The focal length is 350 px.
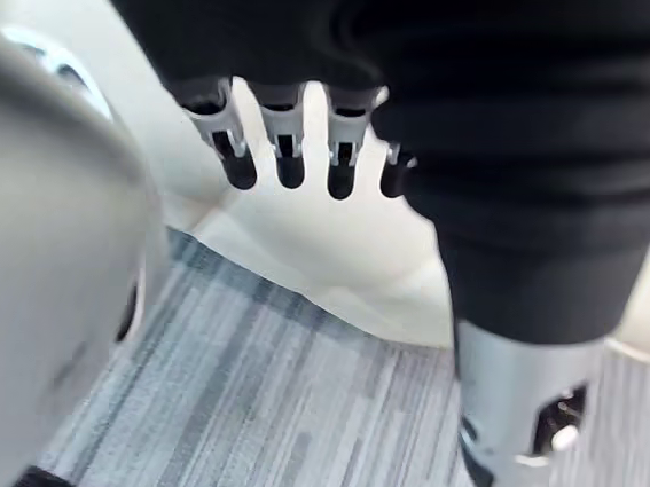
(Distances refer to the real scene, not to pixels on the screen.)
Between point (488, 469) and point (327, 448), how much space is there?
0.603m

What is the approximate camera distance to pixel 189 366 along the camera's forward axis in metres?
0.550

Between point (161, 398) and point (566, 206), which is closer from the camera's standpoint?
point (566, 206)

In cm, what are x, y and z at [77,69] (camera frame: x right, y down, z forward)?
(-16.5, -11.6, 24.3)

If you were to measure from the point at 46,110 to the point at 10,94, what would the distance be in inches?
0.68

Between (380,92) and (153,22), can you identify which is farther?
(380,92)

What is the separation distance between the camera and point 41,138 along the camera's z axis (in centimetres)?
14.4

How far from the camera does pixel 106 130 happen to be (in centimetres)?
19.6

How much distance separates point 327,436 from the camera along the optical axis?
63.3cm

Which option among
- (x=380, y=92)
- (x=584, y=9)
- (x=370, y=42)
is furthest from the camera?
(x=380, y=92)

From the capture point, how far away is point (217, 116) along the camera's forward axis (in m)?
0.135

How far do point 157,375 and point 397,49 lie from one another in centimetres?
58.9

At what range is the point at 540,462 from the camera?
103mm

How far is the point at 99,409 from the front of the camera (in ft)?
1.610

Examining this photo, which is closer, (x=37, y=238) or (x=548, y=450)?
(x=548, y=450)

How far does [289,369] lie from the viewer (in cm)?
62.0

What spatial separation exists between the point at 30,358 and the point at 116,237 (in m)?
0.067

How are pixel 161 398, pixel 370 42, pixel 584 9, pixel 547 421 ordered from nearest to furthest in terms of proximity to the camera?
pixel 584 9 < pixel 370 42 < pixel 547 421 < pixel 161 398

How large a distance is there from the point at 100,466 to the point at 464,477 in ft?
2.416

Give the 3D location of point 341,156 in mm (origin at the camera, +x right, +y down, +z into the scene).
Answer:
(8, -44, 175)

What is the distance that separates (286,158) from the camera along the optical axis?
0.576 ft

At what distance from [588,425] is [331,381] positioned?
0.909 m

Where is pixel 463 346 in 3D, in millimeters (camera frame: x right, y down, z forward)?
(41, 31, 99)
